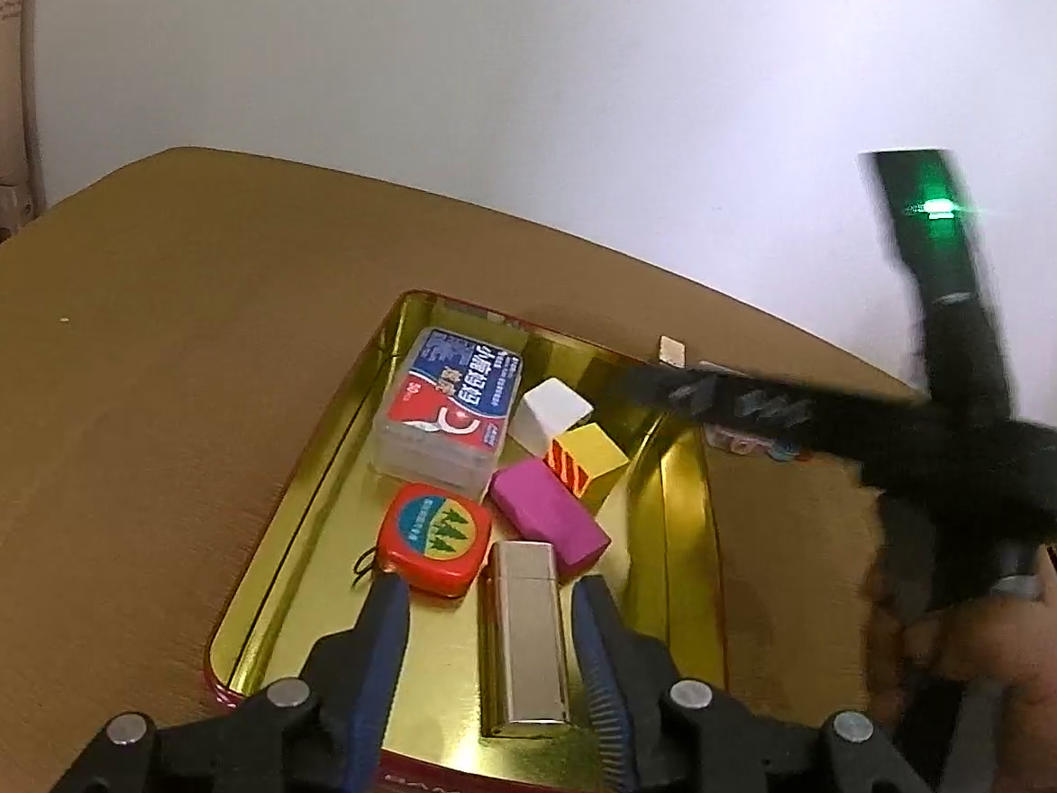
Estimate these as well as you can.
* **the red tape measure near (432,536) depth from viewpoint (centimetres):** 22.9
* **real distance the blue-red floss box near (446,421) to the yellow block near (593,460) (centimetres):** 7.4
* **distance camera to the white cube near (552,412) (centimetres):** 29.0
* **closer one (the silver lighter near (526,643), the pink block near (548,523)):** silver lighter
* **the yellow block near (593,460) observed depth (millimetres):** 270
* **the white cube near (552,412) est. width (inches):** 1.2
